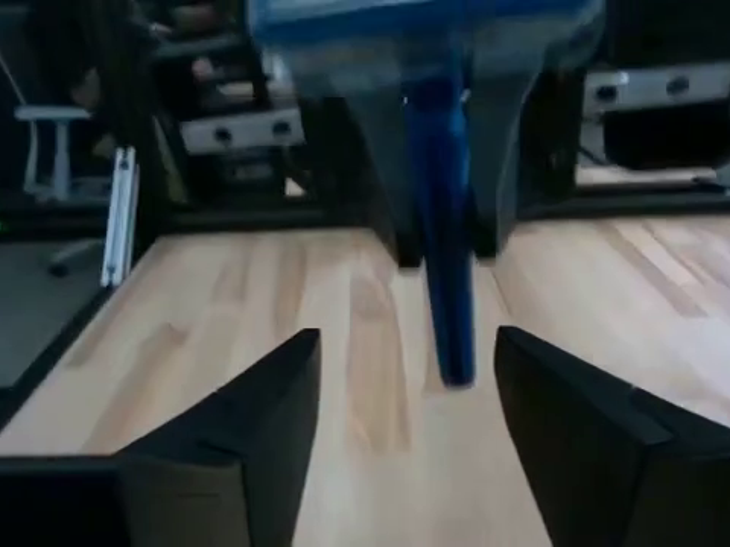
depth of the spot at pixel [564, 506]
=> roughly 7.8 cm
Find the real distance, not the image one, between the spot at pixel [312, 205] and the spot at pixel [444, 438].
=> roughly 36.5 cm
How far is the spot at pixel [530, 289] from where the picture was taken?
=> roughly 45.9 cm
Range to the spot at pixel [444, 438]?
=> roughly 31.2 cm
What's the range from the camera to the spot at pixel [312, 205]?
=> roughly 60.4 cm
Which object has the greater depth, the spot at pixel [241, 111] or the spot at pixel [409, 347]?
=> the spot at pixel [409, 347]
